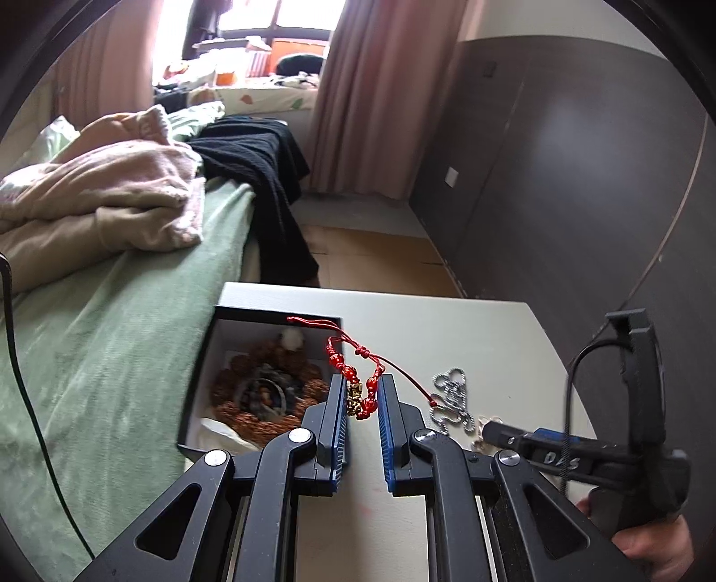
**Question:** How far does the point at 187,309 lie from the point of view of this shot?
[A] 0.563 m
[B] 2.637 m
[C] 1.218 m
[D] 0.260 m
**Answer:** D

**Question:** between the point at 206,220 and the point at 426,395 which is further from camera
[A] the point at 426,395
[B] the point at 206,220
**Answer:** B

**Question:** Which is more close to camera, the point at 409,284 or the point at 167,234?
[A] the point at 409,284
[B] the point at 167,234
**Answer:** B

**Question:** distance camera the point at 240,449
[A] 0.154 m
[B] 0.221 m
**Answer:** A

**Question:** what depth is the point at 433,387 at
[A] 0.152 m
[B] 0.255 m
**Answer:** B

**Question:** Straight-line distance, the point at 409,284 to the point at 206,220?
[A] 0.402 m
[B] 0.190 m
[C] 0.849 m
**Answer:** C

